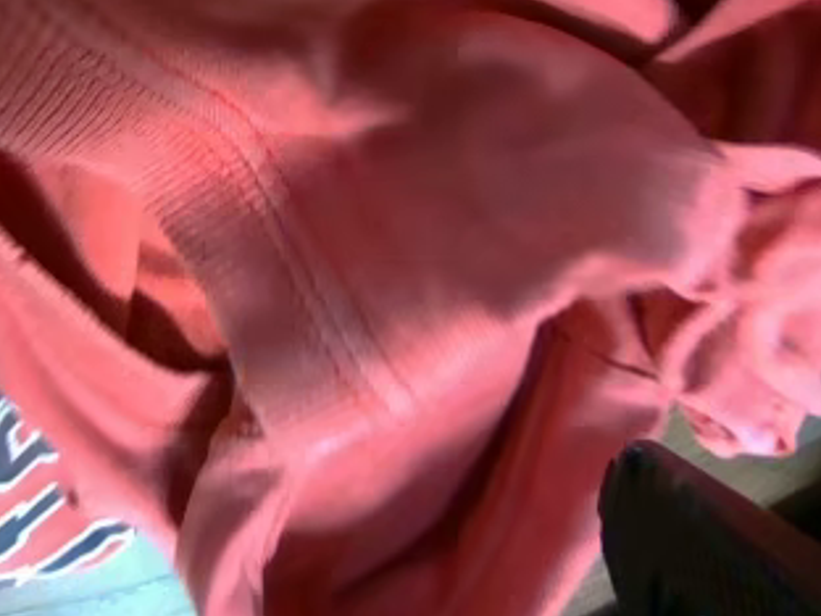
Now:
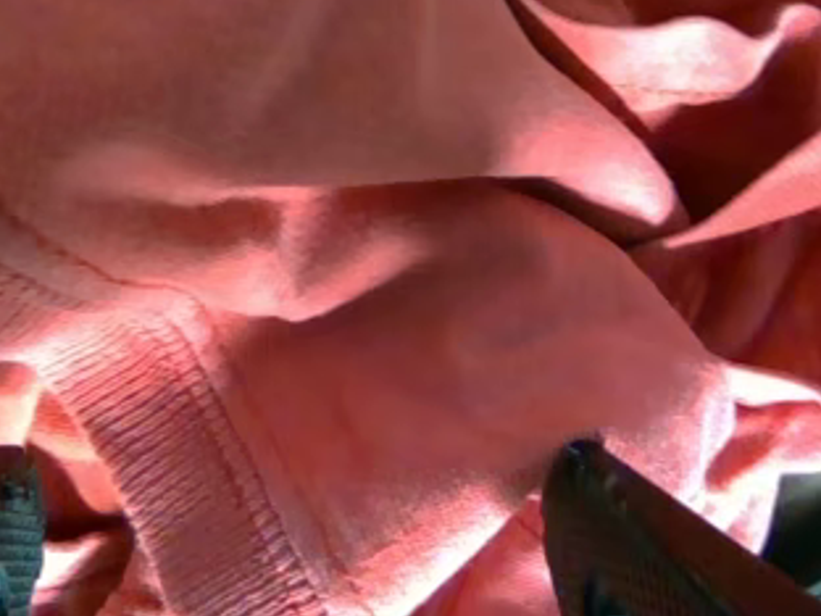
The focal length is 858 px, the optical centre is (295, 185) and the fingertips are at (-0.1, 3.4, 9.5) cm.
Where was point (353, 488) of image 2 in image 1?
[391, 282]
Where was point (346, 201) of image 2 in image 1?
[363, 26]
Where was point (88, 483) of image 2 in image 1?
[193, 326]
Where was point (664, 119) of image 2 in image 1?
out of view
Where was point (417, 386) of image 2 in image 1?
[438, 191]
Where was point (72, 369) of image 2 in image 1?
[156, 185]
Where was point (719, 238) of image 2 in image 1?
[714, 42]
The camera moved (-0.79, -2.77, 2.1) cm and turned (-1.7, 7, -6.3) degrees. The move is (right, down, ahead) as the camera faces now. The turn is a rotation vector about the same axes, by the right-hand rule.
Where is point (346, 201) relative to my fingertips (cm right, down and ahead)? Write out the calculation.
Same point in image 1: (363, 26)
Lens distortion: small
Without the rotation = (363, 26) rotated by (1.7, -7, 6.3) degrees = (277, 3)
Disparity in y = 3 - 201 = -198 px
Pixels from centre = 3 - 185 = -182 px
Depth = (focal length * move down - pixels from centre * move ahead) / disparity = (858 * (-2.77) - (-182) * 2.1) / (-198) = (-2376.66 - (-382.2)) / (-198) = -1994.46 / (-198) = 10.1 cm
Right of the camera = (x - centre x) * depth / focal length = (346 - 295) * 10.1 / 858 = 0.6 cm
Down from the camera = (y - centre y) * depth / focal length = (201 - 185) * 10.1 / 858 = 0.2 cm
Offset = (right, down, depth) - fingertips = (0.6, 0.2, 10.1) - (-0.1, 3.4, 9.5) = (0.7, -3.2, 0.6) cm
Between the fingers? no
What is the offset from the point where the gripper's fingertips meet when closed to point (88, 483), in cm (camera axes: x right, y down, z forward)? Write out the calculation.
Same point in image 1: (193, 326)
Lens distortion: small
Without the rotation = (193, 326) rotated by (1.7, -7, 6.3) degrees = (72, 285)
Disparity in y = 285 - 483 = -198 px
Pixels from centre = 285 - 185 = 100 px
Depth = (focal length * move down - pixels from centre * move ahead) / disparity = (858 * (-2.77) - 100 * 2.1) / (-198) = (-2376.66 - 210) / (-198) = -2586.66 / (-198) = 13.1 cm
Right of the camera = (x - centre x) * depth / focal length = (88 - 295) * 13.1 / 858 = -3.2 cm
Down from the camera = (y - centre y) * depth / focal length = (483 - 185) * 13.1 / 858 = 4.5 cm
Offset = (right, down, depth) - fingertips = (-3.2, 4.5, 13.1) - (-0.1, 3.4, 9.5) = (-3.1, 1.1, 3.6) cm
Between the fingers? no
